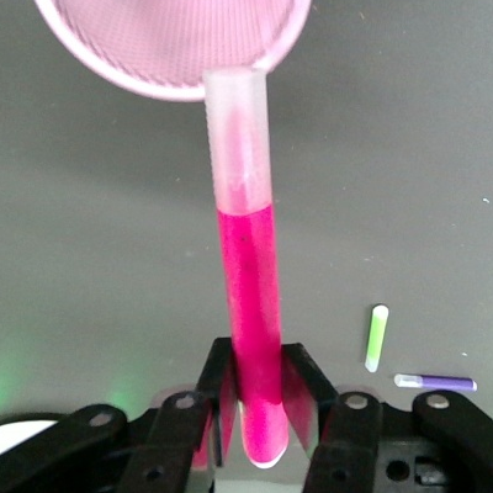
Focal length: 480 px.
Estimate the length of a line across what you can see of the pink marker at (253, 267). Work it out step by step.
Actual size ≈ 1.4 cm
Edges: (224, 269), (276, 266)
Apparent size = sqrt((276 - 224)^2 + (269 - 266)^2) = 52 px
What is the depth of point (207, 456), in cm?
10.9
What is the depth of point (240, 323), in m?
0.14
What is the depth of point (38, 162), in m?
0.31
